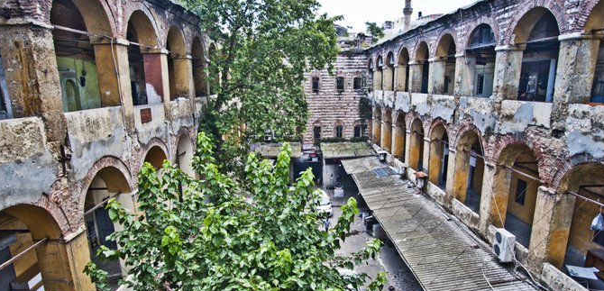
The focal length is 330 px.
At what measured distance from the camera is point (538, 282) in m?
9.83

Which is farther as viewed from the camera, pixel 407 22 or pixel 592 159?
pixel 407 22

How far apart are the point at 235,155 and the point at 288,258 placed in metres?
10.6

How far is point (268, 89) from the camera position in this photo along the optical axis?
48.0 feet

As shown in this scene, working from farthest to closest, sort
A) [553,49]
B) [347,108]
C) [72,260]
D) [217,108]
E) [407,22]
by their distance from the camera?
[347,108]
[407,22]
[217,108]
[553,49]
[72,260]

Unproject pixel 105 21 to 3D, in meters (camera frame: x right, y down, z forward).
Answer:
(-5.71, -3.63, 9.66)

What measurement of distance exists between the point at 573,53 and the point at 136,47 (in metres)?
16.0

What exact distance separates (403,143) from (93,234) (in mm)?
17782

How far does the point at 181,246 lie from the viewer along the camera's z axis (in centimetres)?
561

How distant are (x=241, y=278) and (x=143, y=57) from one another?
1097 cm

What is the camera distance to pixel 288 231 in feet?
19.6

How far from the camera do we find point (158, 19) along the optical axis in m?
12.3

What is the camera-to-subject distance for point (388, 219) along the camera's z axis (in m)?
14.6

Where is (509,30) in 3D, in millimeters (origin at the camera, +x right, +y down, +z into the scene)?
(6968, -3868, 11033)

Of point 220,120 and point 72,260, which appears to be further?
point 220,120

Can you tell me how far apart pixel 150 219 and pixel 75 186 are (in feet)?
11.5

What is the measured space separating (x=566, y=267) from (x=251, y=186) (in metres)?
11.1

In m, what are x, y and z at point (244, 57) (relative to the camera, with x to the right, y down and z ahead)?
(-2.42, -3.75, 14.02)

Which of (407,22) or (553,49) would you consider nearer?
(553,49)

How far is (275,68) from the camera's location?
1495 cm

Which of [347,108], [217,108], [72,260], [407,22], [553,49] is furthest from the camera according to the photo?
[347,108]

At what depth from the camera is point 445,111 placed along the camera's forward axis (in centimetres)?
1468

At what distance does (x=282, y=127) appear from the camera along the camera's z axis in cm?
1407
